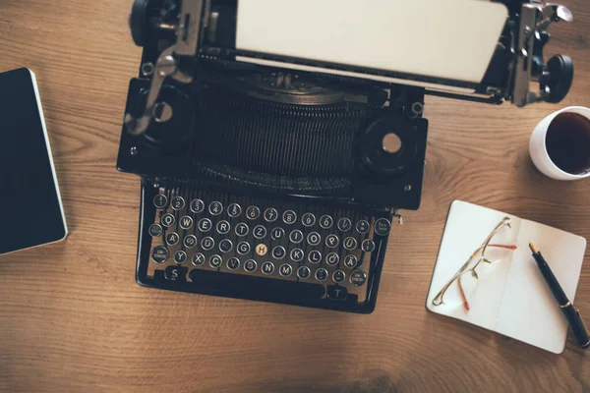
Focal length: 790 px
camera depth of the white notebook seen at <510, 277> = 36.4 inches
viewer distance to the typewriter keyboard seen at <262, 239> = 35.4 inches
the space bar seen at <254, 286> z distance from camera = 34.6 inches
